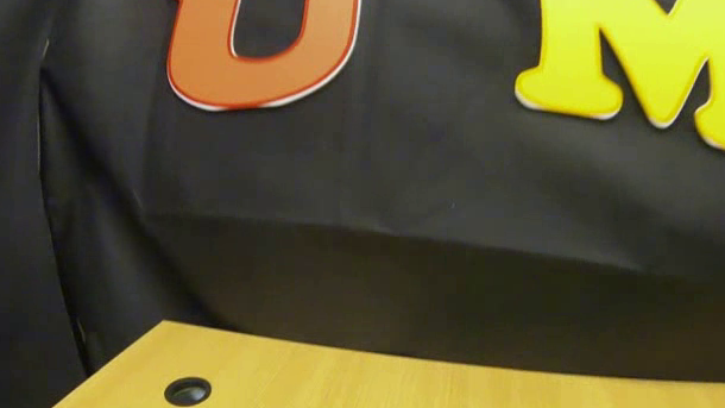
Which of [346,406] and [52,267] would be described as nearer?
[346,406]

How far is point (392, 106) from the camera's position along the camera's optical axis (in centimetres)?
36.5

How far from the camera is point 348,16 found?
35.7 centimetres

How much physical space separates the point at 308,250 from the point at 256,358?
0.513ft

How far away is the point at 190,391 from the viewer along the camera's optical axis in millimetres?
324

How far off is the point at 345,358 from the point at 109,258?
40.3 centimetres

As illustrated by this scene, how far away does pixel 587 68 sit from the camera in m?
0.31

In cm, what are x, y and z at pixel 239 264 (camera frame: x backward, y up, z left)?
(-44.5, -8.0, 15.2)

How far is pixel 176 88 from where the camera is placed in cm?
41.1

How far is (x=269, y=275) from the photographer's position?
17.32 inches

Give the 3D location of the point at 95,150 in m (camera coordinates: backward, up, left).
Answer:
(-0.453, 0.114, 0.380)

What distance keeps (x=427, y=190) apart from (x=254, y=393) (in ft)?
0.95

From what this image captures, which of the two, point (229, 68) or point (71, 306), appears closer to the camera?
point (229, 68)

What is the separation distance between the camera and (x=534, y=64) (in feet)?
1.06

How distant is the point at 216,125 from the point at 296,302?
0.847ft

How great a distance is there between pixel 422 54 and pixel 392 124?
0.09 metres

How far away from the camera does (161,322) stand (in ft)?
1.53

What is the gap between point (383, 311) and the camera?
417 mm

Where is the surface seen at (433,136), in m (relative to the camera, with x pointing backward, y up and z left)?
(-0.362, 0.076, -0.067)

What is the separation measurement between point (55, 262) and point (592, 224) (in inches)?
30.38
